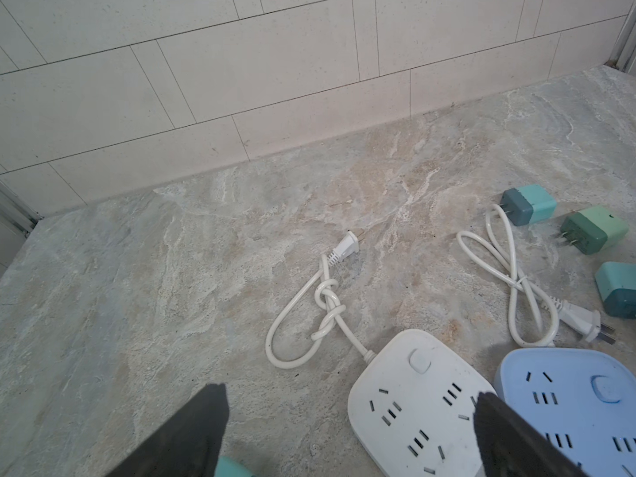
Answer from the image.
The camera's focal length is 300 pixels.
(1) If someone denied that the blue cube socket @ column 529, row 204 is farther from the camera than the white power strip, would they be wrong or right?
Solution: Wrong.
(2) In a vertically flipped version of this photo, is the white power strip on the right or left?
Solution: Right.
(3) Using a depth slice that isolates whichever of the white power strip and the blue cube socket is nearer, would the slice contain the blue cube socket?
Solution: No.
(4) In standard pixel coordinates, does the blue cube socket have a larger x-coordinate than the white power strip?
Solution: Yes.
